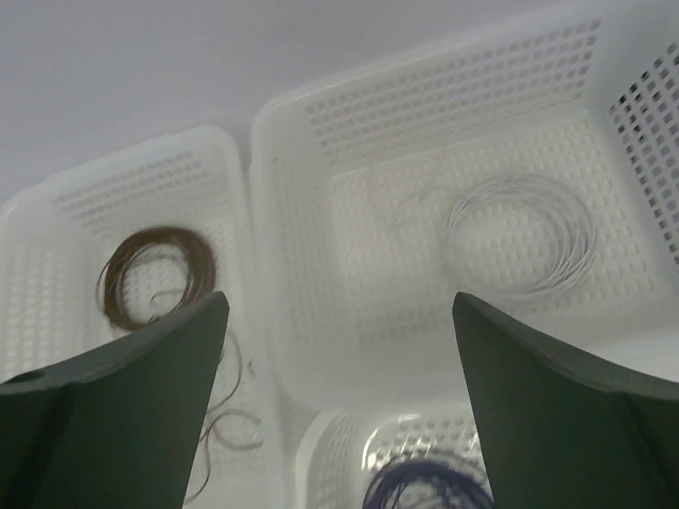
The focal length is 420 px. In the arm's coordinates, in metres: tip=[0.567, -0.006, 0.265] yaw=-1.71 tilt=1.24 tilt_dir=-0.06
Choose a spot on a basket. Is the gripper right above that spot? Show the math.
Basket: at (562, 92)
Going straight down, the gripper lands at: (404, 367)
Gap right in the picture ≈ 0.168 m
Gap up in the picture ≈ 0.245 m
Picture right, in the arm's axes = (cos(yaw), sin(yaw)) = (cos(-1.71), sin(-1.71)) = (-0.139, -0.990)
Picture up, in the arm's axes = (-sin(yaw), cos(yaw)) = (0.990, -0.139)
Move = gap right * picture right + gap up * picture up = 0.168 * (-0.139, -0.990) + 0.245 * (0.990, -0.139) = (0.219, -0.200) m
Goal = tip + move = (0.567, -0.006) + (0.219, -0.200) = (0.786, -0.206) m
Distance to move = sqrt(0.219^2 + (-0.200)^2) = 0.297 m
Lined up (within 0.02 m)? 0.297 >= 0.02, so no
